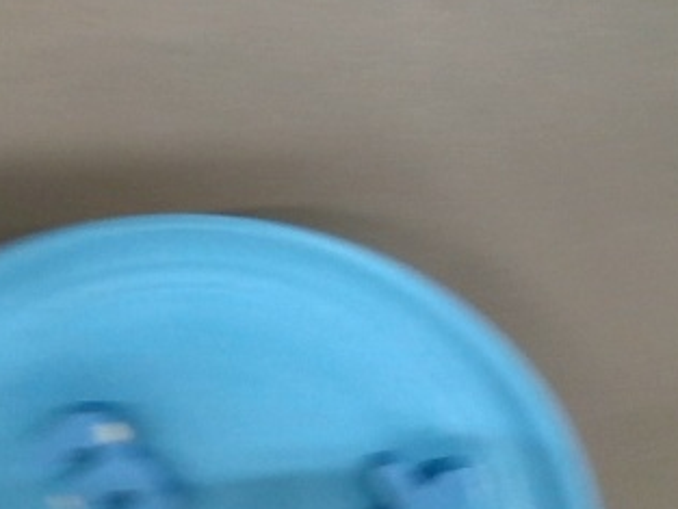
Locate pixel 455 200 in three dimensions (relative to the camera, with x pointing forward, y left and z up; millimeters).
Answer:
(206, -28, 13)

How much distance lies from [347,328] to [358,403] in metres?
0.022

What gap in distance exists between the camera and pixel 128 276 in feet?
0.609

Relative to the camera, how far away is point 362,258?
0.184 metres

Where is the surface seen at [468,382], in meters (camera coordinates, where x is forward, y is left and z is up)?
(0.200, -0.030, -0.030)

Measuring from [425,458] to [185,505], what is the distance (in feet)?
0.202

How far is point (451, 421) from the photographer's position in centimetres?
20.6

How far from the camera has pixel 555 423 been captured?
0.196 meters

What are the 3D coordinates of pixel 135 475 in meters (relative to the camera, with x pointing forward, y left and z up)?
(0.201, 0.050, -0.055)

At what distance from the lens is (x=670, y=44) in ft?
0.674

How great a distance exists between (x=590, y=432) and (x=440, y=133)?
3.46 inches

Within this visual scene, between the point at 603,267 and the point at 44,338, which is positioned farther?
the point at 603,267

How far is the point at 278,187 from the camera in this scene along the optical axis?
0.653 ft

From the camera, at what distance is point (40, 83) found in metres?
0.187

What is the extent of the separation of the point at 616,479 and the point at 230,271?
0.119 metres

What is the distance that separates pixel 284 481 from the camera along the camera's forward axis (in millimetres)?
209

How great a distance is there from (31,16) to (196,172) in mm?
50

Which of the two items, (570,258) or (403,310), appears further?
(570,258)

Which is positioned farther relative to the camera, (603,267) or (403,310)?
(603,267)

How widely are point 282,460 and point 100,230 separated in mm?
75

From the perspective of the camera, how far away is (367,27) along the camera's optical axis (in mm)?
195
